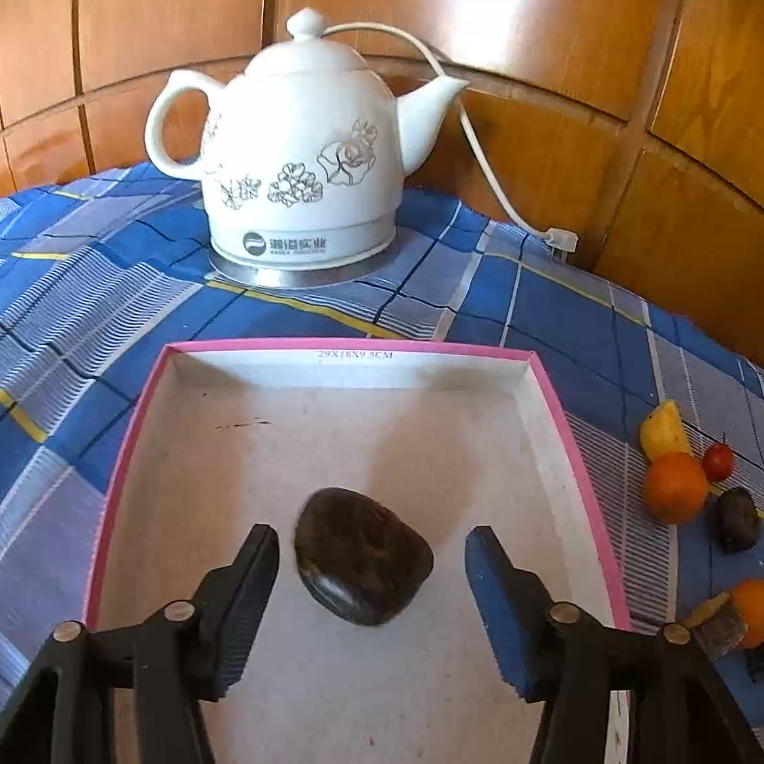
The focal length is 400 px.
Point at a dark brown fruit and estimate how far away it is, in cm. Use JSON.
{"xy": [364, 555], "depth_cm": 11.7}
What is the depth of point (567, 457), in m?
0.158
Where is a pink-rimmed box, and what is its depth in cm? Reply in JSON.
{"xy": [578, 471], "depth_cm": 15.4}
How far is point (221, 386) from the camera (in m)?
0.192
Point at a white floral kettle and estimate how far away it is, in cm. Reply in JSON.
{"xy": [302, 161], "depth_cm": 19.3}
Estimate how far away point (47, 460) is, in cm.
15.5
